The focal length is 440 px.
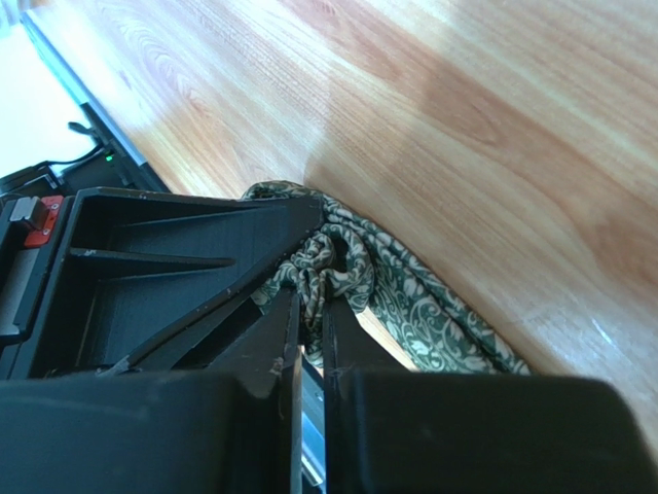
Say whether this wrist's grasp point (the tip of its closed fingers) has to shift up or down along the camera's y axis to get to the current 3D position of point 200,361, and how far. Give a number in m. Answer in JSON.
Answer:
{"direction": "down", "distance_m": 0.018}

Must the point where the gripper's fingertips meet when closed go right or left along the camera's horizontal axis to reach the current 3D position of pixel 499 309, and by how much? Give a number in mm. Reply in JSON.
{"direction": "right", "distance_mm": 49}

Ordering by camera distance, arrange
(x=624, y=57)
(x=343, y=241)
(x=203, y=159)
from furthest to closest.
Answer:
(x=203, y=159)
(x=343, y=241)
(x=624, y=57)

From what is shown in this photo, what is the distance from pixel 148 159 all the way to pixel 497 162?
0.388 metres

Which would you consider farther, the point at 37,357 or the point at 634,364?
the point at 37,357

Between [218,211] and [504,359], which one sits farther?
[218,211]

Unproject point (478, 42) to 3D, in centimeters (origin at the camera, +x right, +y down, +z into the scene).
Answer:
(2.6, -3.6, 7.8)

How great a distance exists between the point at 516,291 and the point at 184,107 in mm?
197

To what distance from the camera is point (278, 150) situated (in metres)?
0.170

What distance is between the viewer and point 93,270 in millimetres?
138

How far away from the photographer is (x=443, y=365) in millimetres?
132

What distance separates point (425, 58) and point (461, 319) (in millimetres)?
71

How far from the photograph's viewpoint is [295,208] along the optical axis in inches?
5.89

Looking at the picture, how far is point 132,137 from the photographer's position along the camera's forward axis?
0.417 m

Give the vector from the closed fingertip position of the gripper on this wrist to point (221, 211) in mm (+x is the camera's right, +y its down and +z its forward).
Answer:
(-32, -29, 0)

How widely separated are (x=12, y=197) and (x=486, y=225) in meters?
0.472

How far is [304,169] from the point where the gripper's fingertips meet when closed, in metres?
0.046

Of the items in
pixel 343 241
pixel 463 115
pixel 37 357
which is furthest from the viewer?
pixel 343 241

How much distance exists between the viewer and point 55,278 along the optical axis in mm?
128

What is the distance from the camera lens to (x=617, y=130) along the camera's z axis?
68mm

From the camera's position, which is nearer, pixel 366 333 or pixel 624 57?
pixel 624 57

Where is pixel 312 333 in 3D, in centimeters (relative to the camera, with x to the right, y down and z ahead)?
(-0.4, 2.0, 10.4)

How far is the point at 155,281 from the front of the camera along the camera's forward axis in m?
0.139

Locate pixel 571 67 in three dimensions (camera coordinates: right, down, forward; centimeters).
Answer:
(3.7, -2.8, 6.8)

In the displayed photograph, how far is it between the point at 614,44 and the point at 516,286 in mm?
58

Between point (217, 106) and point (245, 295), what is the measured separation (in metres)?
0.100

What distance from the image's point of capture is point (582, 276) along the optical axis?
3.49 inches
